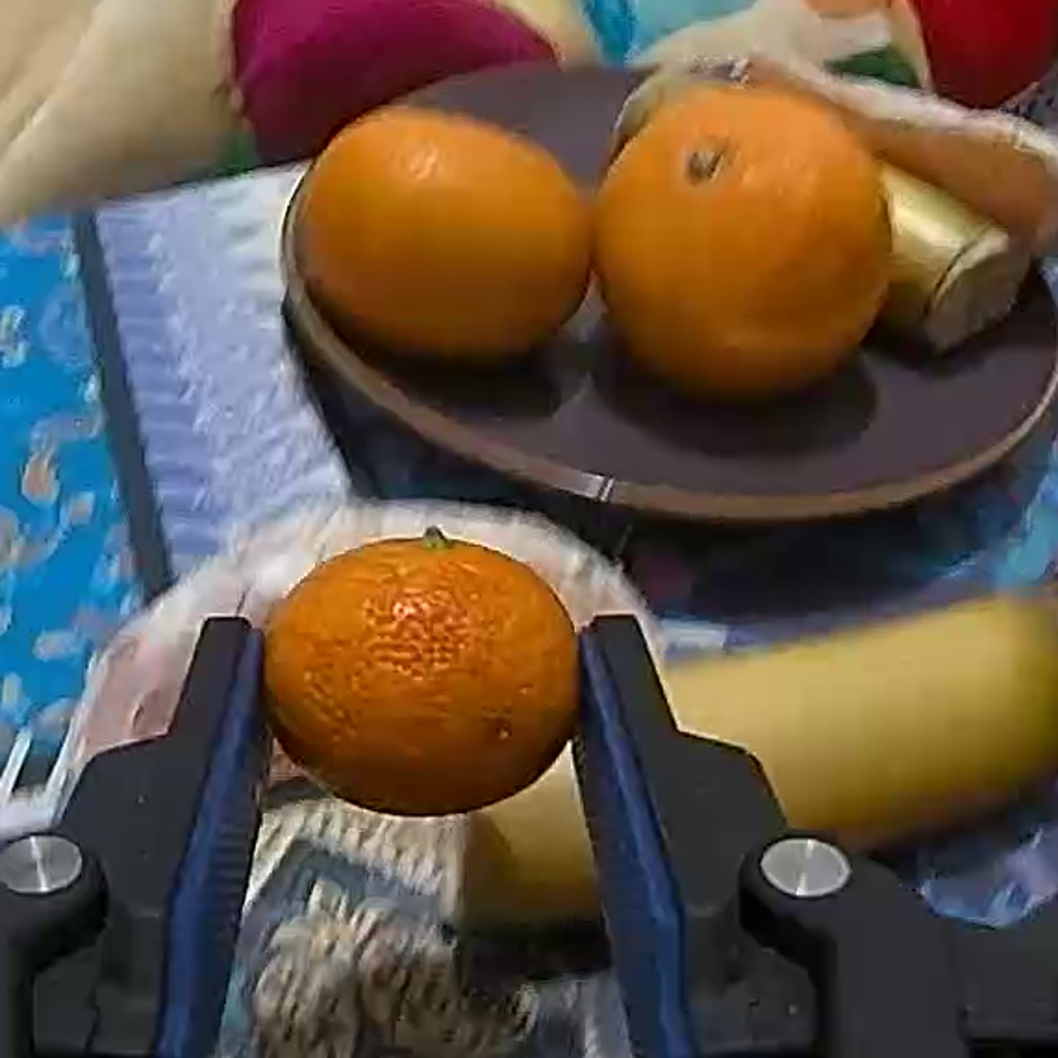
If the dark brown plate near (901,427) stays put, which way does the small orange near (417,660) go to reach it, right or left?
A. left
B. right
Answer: B
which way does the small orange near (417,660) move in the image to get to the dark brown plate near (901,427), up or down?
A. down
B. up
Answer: B
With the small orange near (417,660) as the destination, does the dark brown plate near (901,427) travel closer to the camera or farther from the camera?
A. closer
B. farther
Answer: A
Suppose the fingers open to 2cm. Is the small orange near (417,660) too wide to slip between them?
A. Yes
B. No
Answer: A
